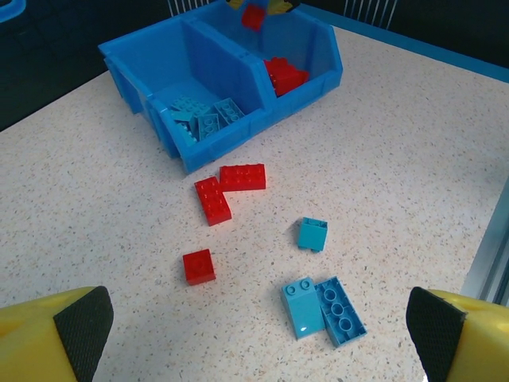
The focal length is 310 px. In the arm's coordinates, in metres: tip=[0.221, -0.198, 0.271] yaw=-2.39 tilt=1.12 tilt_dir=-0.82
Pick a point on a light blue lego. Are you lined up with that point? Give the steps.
Light blue lego: pixel (343, 324)
Spot straight below the gripper: below the image
Error right in the image ≈ 0.084 m
Error up in the image ≈ 0.055 m
Image right, in the arm's axes = (cos(yaw), sin(yaw)) = (cos(-2.39), sin(-2.39)) = (-0.731, -0.683)
Image up, in the arm's axes = (-sin(yaw), cos(yaw)) = (0.683, -0.731)
Move = error right × image right + error up × image up = 0.084 × (-0.731, -0.683) + 0.055 × (0.683, -0.731) = (-0.024, -0.098) m
Target = tip + move = (0.221, -0.198) + (-0.024, -0.098) = (0.197, -0.296) m
Length of the move = √((-0.024)² + (-0.098)²) = 0.101 m
Lined up (within 0.02 m)? 0.101 ≥ 0.02, so no
